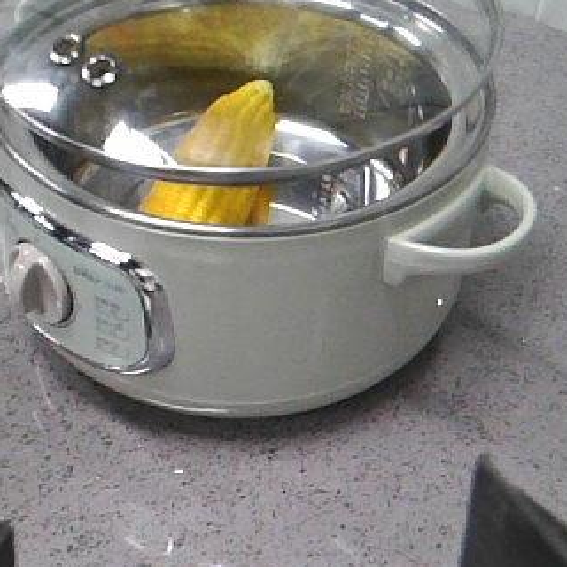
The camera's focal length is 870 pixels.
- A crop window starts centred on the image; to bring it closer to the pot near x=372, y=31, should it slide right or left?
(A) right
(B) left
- A
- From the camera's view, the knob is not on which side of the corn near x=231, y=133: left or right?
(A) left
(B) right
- B
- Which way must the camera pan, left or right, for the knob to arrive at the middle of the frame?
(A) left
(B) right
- A
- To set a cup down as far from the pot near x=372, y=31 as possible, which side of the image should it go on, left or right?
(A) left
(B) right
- A
